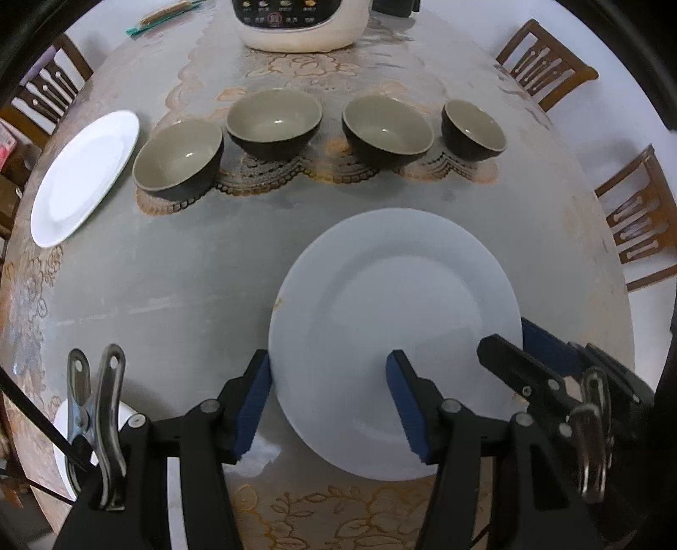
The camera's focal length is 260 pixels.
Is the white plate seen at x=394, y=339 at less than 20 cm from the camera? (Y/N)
Y.
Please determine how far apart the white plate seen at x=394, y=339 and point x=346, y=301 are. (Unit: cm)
3 cm.
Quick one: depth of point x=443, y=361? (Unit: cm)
13 cm.
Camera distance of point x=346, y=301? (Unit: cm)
13 cm.
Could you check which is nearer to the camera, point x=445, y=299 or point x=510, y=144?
Point x=445, y=299.
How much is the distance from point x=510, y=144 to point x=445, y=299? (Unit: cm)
21 cm.
